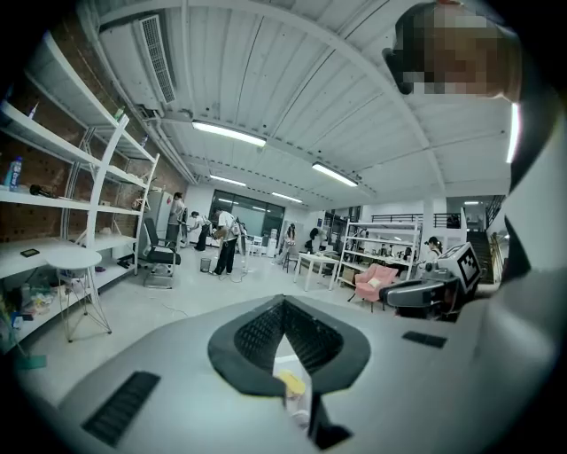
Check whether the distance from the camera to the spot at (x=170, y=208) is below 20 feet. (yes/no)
Yes
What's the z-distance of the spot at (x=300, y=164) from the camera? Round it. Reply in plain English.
The z-distance from the camera to the spot at (x=300, y=164) is 10 feet.
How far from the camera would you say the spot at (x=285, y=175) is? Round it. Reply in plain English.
The photo places the spot at (x=285, y=175) at a depth of 12 feet.
